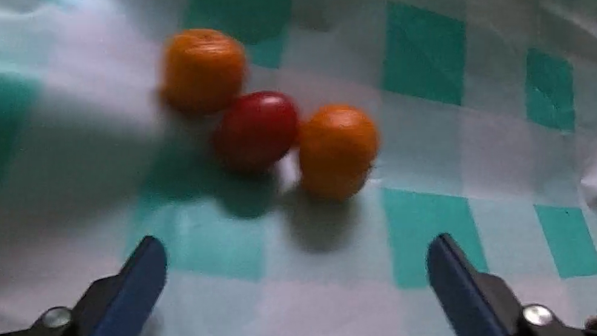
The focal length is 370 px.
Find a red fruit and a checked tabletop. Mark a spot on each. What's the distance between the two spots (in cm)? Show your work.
Red fruit: at (256, 130), depth ~ 15.6 cm
Checked tabletop: at (481, 59), depth ~ 22.0 cm
Gap across the image ~ 14.6 cm
Depth gap = 22.0 - 15.6 = 6.4 cm
Total distance = sqrt(gap across the image**2 + depth gap**2) = sqrt(14.6**2 + 6.4**2) = 15.9 cm
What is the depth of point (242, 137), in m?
0.156
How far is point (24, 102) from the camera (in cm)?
10.1
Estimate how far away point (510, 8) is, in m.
0.222
